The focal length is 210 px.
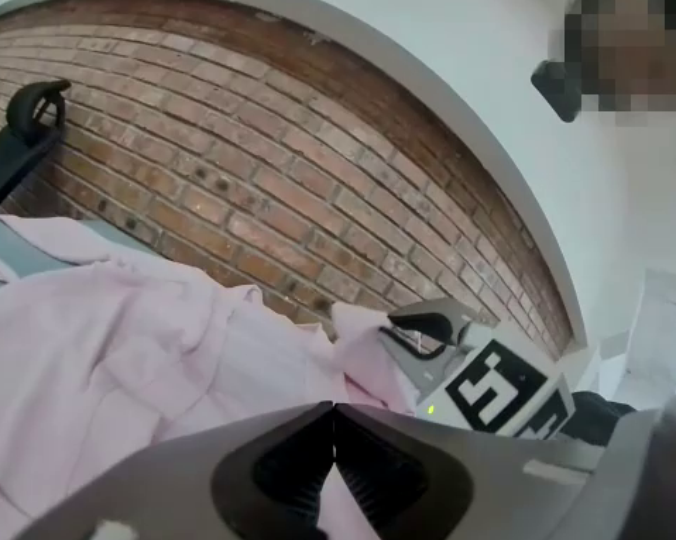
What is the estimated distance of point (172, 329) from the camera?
20.0 cm

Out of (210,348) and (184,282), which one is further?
(184,282)

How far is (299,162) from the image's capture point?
46.6cm

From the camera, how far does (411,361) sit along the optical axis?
0.19 m

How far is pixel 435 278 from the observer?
586 millimetres

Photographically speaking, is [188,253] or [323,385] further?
[188,253]

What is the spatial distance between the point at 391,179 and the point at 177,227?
0.52 metres

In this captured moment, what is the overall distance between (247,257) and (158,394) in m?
0.37

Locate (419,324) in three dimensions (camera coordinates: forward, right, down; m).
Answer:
(0.232, 0.096, 0.062)

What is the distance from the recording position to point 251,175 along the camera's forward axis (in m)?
0.44

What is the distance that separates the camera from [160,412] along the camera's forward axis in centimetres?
10.4

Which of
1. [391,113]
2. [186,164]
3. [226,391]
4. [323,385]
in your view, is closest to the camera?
[226,391]

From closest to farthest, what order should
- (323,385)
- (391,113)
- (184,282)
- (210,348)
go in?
(210,348) → (323,385) → (184,282) → (391,113)

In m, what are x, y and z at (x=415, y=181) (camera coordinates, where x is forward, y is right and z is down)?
(0.538, 0.203, -0.238)

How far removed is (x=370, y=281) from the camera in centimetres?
53.8

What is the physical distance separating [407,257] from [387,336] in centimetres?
36.6

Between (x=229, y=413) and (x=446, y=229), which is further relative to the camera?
(x=446, y=229)

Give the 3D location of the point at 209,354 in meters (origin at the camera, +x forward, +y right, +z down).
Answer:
(0.208, -0.149, 0.094)

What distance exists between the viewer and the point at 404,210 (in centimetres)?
54.0

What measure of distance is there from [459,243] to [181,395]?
701mm

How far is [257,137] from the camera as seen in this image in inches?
17.18

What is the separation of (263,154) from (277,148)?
34 mm

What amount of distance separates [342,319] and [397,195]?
387mm
